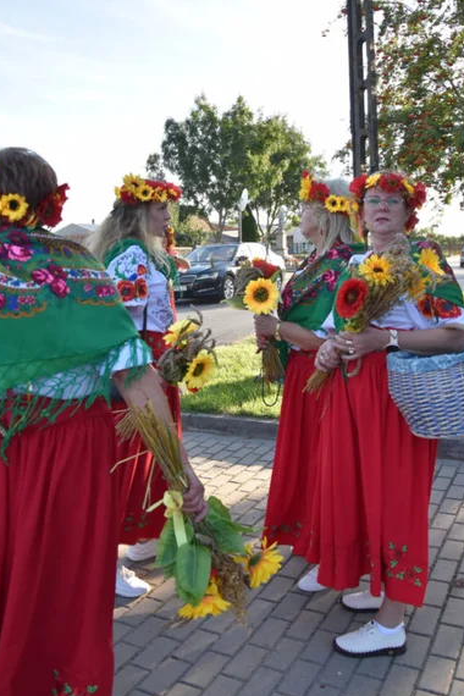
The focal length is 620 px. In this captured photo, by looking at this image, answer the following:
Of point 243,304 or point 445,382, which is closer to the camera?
point 445,382

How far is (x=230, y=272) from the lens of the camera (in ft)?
58.7

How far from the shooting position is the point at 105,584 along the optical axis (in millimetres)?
1923

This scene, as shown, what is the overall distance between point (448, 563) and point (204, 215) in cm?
2910

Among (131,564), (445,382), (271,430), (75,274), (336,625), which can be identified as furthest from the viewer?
(271,430)

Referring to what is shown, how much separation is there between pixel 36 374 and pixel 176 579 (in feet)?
2.39

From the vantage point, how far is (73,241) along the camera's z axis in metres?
1.98

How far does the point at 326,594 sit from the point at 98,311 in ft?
7.11

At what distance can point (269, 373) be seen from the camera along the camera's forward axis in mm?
3527

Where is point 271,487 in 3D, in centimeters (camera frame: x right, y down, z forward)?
(21, 75, 339)

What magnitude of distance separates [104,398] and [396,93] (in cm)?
804

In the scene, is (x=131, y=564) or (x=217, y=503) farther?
(x=131, y=564)

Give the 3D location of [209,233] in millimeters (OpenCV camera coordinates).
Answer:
(-1972, -9967, 53577)

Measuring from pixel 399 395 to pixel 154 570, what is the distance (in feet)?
6.32

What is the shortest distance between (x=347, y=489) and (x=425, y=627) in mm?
794

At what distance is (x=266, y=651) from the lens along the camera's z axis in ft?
9.16

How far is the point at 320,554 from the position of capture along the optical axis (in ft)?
9.46

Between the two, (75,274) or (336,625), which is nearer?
(75,274)

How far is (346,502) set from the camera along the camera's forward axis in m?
2.74

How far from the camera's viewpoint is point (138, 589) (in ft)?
10.8

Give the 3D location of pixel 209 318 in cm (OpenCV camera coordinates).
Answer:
(-54, -72, 1487)

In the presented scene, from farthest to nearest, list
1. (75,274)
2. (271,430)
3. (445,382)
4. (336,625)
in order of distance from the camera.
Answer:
(271,430), (336,625), (445,382), (75,274)

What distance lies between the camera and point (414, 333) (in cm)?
254
